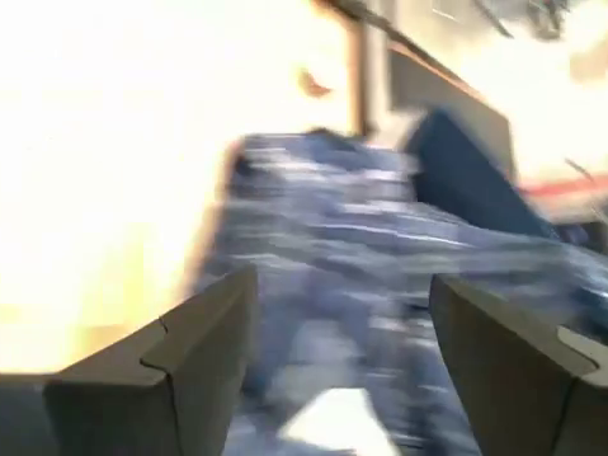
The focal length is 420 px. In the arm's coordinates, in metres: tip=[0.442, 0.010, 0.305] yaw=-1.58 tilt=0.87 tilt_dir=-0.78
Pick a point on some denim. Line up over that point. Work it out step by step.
Denim: pixel (347, 245)
Going straight down, the gripper lands at: (77, 312)
Offset right in the picture ~ 0.050 m
Offset up in the picture ~ 0.026 m
Picture right, in the arm's axes = (cos(yaw), sin(yaw)) = (cos(-1.58), sin(-1.58)) = (-0.009, -1.000)
Picture up, in the arm's axes = (-sin(yaw), cos(yaw)) = (1.000, -0.009)
Move = offset right * picture right + offset up * picture up = 0.050 * (-0.009, -1.000) + 0.026 * (1.000, -0.009) = (0.026, -0.050) m
Target = tip + move = (0.442, 0.010) + (0.026, -0.050) = (0.468, -0.040) m
Distance to move = sqrt(0.026**2 + (-0.050)**2) = 0.056 m
Lined up already (within 0.02 m)? 0.056 >= 0.02, so no
